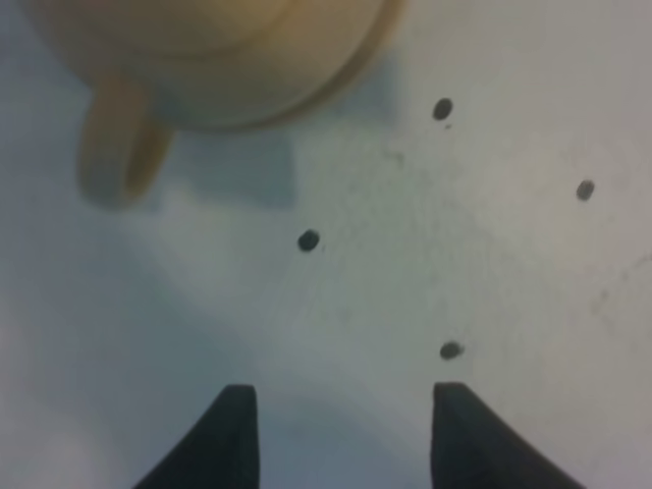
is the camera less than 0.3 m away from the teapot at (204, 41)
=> yes
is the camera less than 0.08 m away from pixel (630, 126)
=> no
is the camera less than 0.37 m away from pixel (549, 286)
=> yes
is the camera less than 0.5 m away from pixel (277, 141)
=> yes
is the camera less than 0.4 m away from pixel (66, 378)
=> yes
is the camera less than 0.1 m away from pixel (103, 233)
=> no
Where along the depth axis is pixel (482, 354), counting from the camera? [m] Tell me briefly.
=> Looks like 0.225 m.
